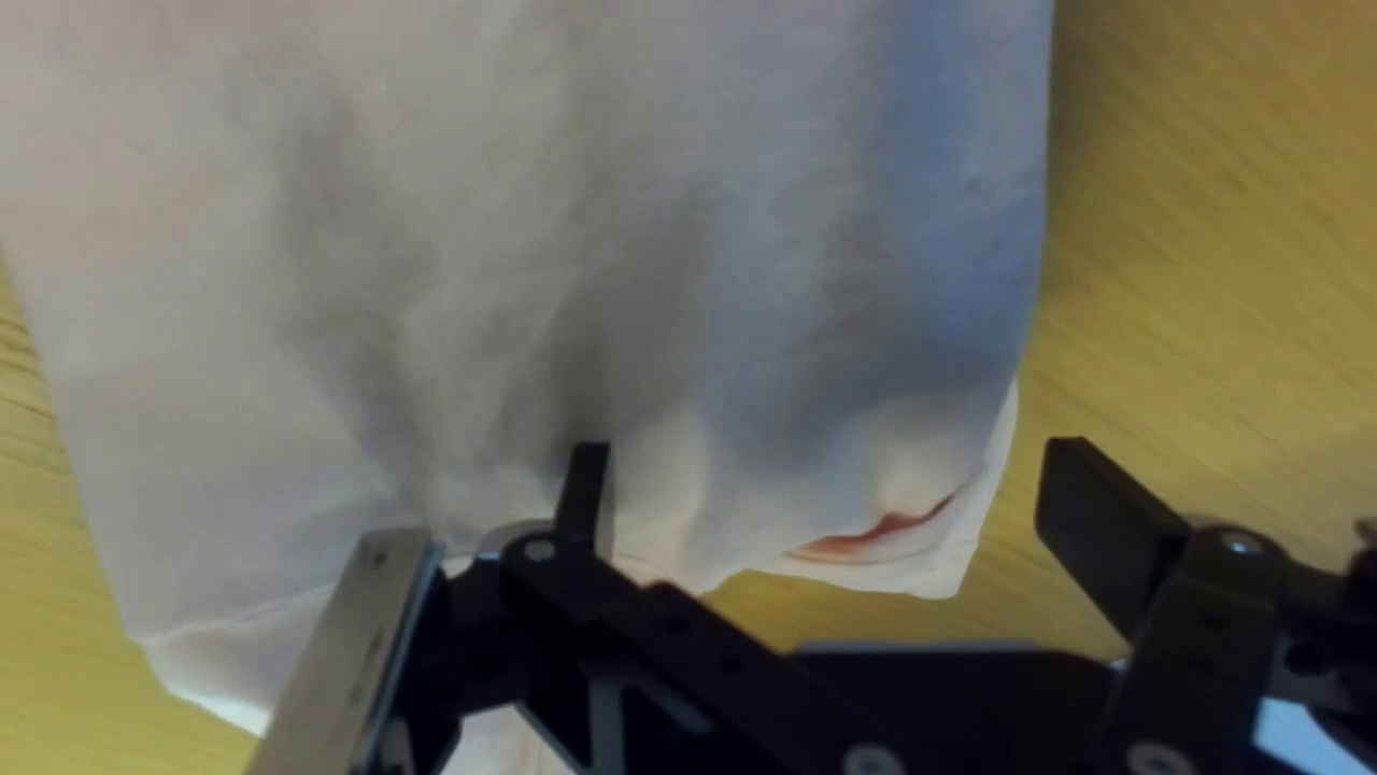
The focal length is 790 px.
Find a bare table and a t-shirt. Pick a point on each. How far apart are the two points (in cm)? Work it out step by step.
Bare table: pixel (1216, 270), depth ≈ 20.6 cm
T-shirt: pixel (484, 270), depth ≈ 15.6 cm
Offset in the image plane ≈ 17.8 cm
Depth offset = 20.6 - 15.6 = 5.0 cm
Distance = √(offset in the image plane² + depth offset²) = √(17.8² + 5.0²) = 18.5 cm
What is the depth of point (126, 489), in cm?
15.7
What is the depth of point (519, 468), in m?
0.168
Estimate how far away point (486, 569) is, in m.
0.119
